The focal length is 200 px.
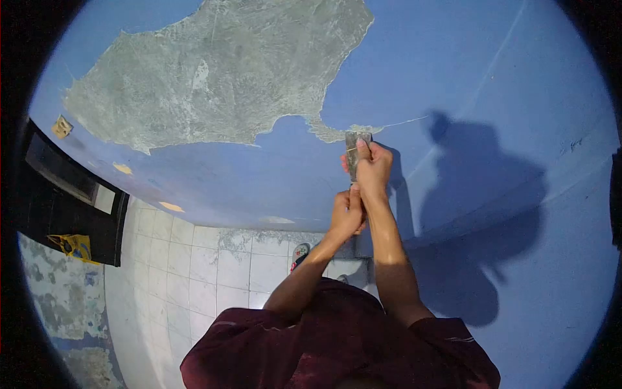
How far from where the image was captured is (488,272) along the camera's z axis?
274mm

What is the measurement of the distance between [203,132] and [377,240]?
0.43m

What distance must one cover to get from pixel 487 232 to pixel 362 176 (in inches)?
11.15

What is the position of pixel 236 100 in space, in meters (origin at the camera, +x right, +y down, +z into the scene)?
(-0.145, -0.168, 0.289)

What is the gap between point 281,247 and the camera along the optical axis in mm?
1511

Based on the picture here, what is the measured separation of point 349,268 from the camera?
140.6cm

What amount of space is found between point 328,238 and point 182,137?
1.350 feet

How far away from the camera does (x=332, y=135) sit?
15.37 inches

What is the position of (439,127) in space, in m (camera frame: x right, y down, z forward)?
(0.231, -0.141, 0.322)

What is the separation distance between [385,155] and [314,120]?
14.7 centimetres

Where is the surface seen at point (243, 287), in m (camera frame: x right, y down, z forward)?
(-0.608, 0.697, 1.374)

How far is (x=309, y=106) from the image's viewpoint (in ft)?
1.02

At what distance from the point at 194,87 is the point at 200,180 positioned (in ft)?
1.46

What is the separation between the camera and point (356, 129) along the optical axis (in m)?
0.36

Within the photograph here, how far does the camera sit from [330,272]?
1414mm

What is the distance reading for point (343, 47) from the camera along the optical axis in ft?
0.66

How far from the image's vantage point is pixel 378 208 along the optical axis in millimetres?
354

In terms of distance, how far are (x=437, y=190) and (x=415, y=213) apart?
0.371ft
